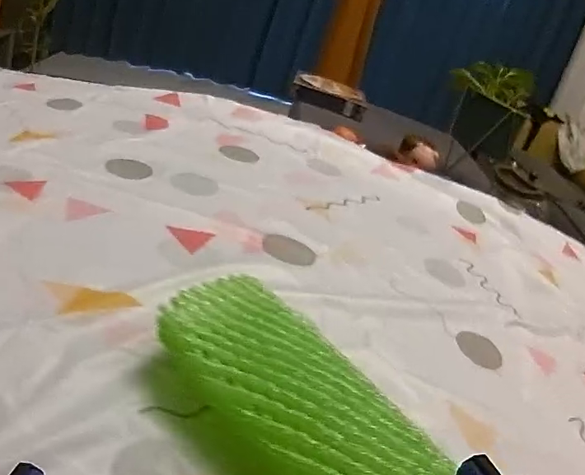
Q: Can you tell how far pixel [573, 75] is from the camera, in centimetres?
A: 275.5
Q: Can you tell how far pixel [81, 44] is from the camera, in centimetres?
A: 282.5
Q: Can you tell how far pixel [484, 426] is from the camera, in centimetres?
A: 21.2
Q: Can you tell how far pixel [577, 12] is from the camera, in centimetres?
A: 271.7
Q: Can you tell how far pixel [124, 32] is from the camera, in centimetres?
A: 281.4
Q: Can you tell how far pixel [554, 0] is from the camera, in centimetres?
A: 269.5
